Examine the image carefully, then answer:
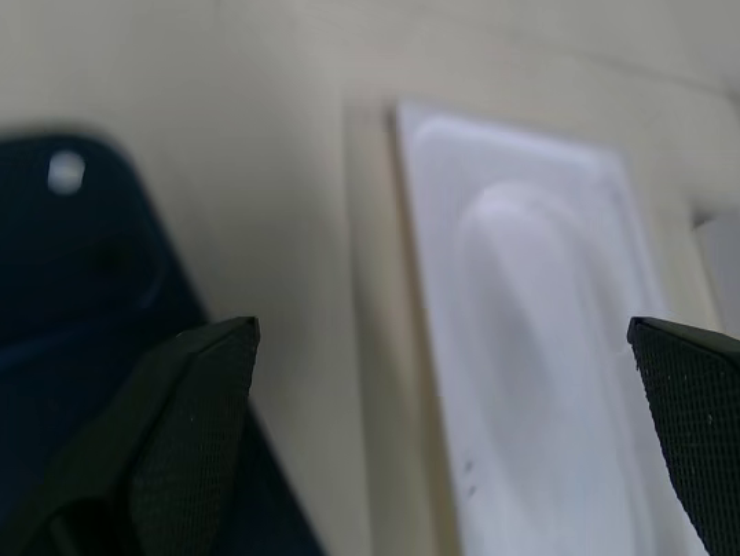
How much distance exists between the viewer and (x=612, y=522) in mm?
141

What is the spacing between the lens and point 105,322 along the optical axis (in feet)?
0.338

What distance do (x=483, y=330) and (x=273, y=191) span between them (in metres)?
0.067

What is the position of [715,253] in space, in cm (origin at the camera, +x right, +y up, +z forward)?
(13.8, 1.0, 20.7)

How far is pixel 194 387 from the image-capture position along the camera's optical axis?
2.92 inches

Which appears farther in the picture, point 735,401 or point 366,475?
point 366,475

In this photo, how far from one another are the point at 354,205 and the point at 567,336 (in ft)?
0.245

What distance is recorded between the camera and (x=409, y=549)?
11.6 centimetres

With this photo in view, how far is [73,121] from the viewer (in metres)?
0.122

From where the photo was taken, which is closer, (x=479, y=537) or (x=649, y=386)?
(x=649, y=386)

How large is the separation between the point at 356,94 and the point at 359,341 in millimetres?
77

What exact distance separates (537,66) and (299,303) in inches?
5.65

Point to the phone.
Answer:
[52, 314]

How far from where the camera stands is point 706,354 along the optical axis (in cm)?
7.5

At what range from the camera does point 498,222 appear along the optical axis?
0.166 metres

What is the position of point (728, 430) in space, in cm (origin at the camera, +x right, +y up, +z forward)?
(4.8, -2.0, 6.9)

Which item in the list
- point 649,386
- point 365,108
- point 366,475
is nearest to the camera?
point 649,386

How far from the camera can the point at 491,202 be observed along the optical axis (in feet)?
0.552
